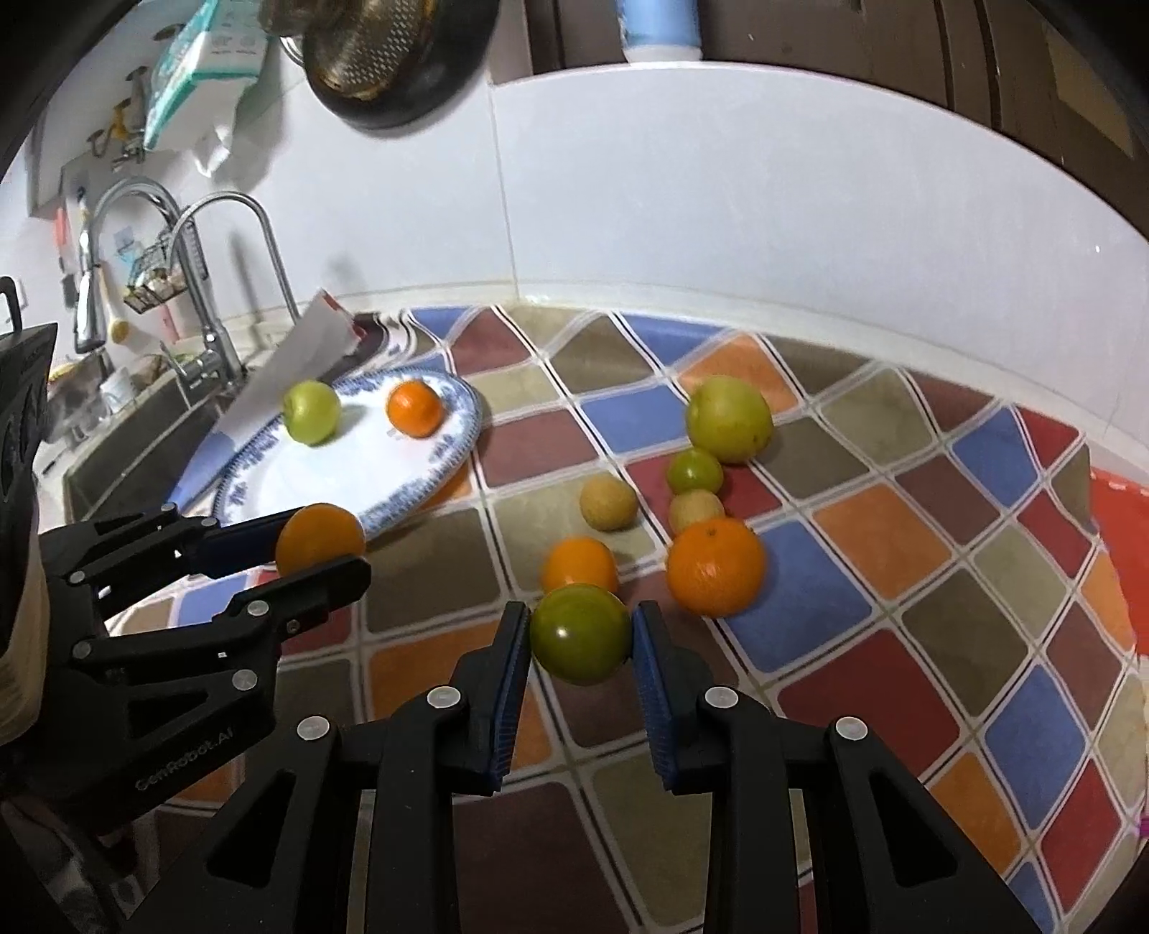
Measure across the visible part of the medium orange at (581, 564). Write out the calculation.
Physical size ≈ 3.0 cm
Endpoints: (543, 565), (616, 564)
Apparent size = √((616 - 543)² + (565 - 564)²) = 73 px
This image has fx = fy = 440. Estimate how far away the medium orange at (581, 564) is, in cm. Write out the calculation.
Distance = focal length · physical size / apparent size = 440 · 3.0 / 73 = 18.1 cm
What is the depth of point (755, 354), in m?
0.284
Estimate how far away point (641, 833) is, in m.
0.118
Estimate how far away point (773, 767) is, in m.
0.057
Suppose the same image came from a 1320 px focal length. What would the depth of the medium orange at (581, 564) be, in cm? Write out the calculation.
Distance = focal length · physical size / apparent size = 1320 · 3.0 / 73 = 54.2 cm
